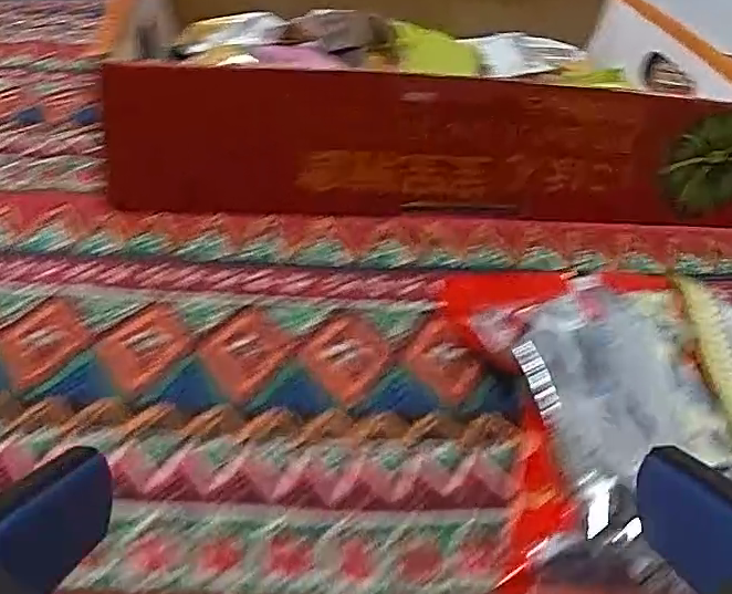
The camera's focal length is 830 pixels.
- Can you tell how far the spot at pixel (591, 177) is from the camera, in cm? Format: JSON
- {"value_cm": 37.4}
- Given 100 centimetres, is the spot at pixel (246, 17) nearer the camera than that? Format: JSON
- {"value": true}
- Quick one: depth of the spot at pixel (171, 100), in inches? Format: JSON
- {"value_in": 12.7}
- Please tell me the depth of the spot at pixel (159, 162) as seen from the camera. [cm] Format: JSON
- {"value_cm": 33.9}
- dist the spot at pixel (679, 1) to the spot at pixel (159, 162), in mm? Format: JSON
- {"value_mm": 1383}
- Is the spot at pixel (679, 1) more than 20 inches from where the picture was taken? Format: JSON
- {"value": true}
